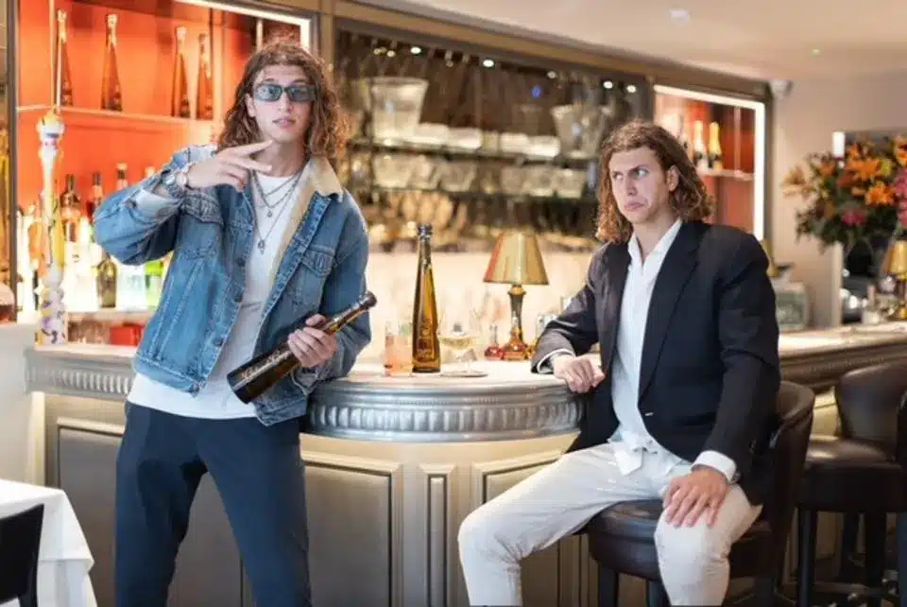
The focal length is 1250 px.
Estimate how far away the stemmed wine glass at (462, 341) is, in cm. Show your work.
Edges: (462, 312), (462, 377)
Actual size ≈ 16.4 cm
Size in pixels = 377 − 312 = 65 px
Distance from the camera = focal length × actual size / size in pixels = 1250 × 16.4 / 65 = 315.4 cm
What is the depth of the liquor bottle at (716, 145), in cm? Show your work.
Edges: (713, 121), (716, 170)
Actual size ≈ 29.5 cm
Size in pixels = √((716 − 713)² + (170 − 121)²) = 49 px
Distance from the camera = focal length × actual size / size in pixels = 1250 × 29.5 / 49 = 752.6 cm
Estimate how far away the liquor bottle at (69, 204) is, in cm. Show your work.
Edges: (67, 174), (74, 242)
Actual size ≈ 23.6 cm
Size in pixels = √((74 − 67)² + (242 − 174)²) = 68 px
Distance from the camera = focal length × actual size / size in pixels = 1250 × 23.6 / 68 = 433.8 cm
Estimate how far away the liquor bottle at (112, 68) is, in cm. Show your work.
Edges: (111, 13), (111, 111)
Actual size ≈ 36.0 cm
Size in pixels = 111 − 13 = 98 px
Distance from the camera = focal length × actual size / size in pixels = 1250 × 36.0 / 98 = 459.2 cm
